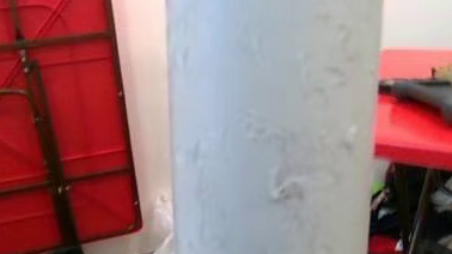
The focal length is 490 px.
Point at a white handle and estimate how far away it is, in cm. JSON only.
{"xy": [275, 168], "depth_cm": 5.3}
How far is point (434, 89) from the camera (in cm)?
82.2
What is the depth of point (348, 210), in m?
0.056
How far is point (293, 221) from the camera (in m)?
0.054
